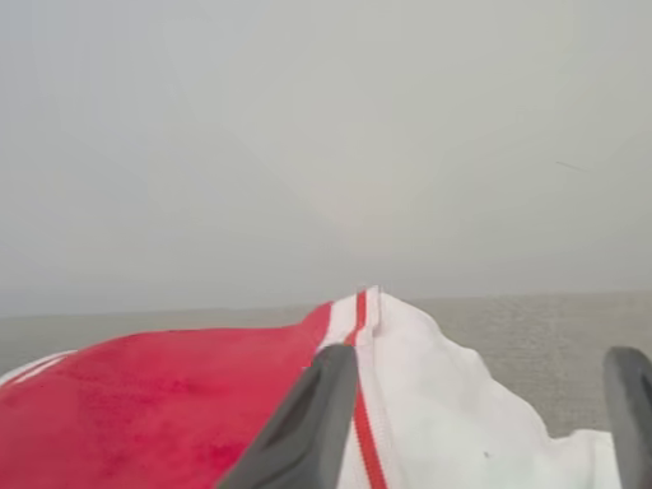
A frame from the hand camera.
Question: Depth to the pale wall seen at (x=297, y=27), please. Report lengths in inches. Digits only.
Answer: 17.8

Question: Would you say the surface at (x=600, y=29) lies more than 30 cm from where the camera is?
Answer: yes

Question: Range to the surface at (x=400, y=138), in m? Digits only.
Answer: 0.462

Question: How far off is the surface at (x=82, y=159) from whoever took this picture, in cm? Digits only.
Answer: 54.2

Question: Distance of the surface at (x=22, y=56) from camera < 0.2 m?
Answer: no

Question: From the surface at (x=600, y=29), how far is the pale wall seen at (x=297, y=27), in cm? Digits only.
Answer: 20.8

